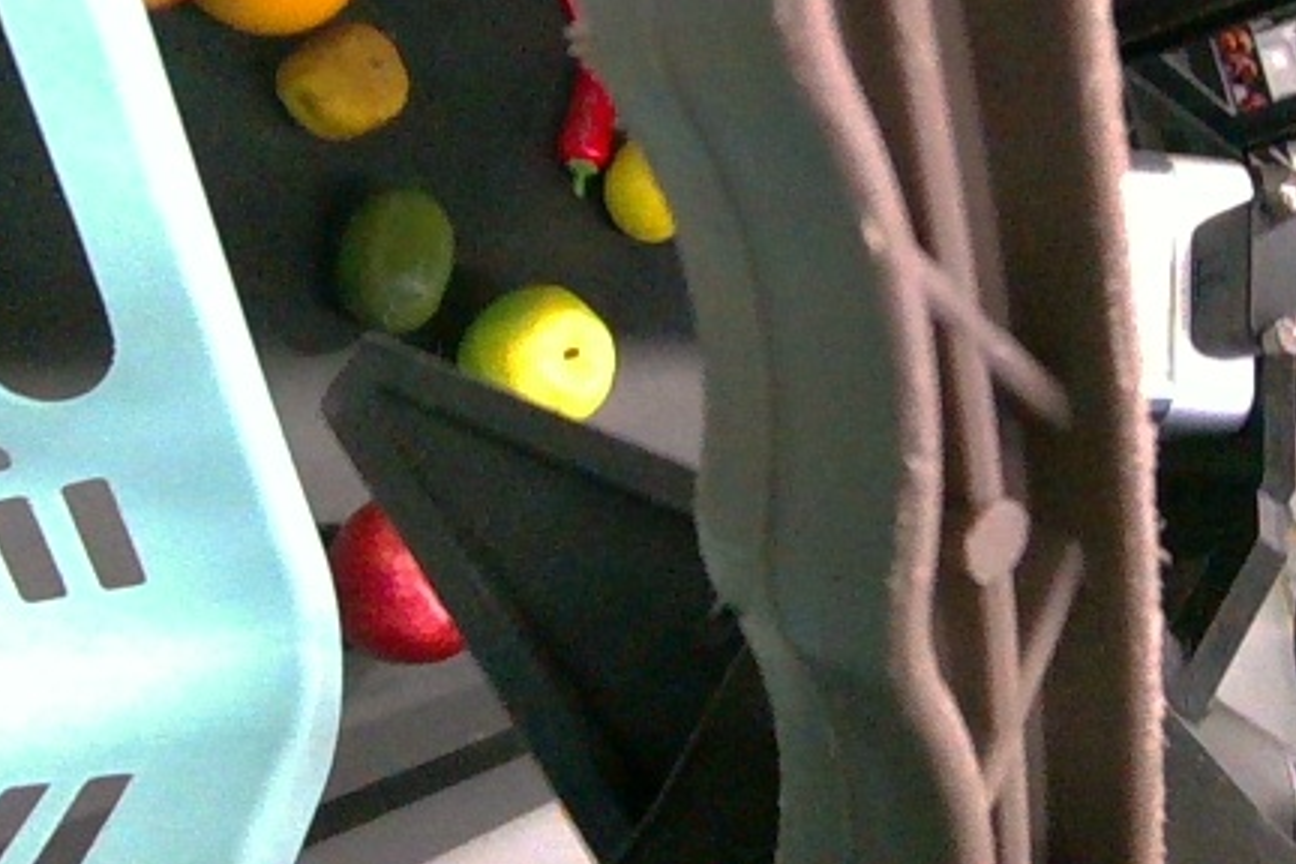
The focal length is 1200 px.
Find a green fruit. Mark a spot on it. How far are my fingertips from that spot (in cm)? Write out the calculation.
Where the fingertips would meet: at (897, 548), depth ≈ 10.2 cm
Green fruit: at (397, 241), depth ≈ 57.4 cm
Forward = object depth − fingertip depth = 57.4 − 10.2 = 47.2 cm
Right of the fingertips ≈ -19.8 cm
Down from the fingertips ≈ -4.8 cm
Distance = √(forward² + right² + down²) = √(47.2² + (-19.8)² + (-4.8)²) = 51.4 cm
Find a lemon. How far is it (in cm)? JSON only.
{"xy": [625, 196], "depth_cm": 75.6}
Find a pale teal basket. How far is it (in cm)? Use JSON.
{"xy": [79, 766], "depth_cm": 21.0}
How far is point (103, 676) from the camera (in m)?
0.223
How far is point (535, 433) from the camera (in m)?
0.114
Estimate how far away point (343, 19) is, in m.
0.633
